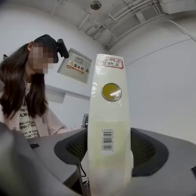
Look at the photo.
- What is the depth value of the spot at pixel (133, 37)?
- The camera is 93.7 centimetres from the spot at pixel (133, 37).
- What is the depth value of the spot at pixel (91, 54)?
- The camera is 115.4 centimetres from the spot at pixel (91, 54).
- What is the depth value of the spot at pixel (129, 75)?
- The camera is 94.4 centimetres from the spot at pixel (129, 75).
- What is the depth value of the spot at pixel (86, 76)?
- The camera is 105.1 centimetres from the spot at pixel (86, 76).
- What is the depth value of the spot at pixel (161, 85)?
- The camera is 53.8 centimetres from the spot at pixel (161, 85).
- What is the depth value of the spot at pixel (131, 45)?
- The camera is 95.8 centimetres from the spot at pixel (131, 45).
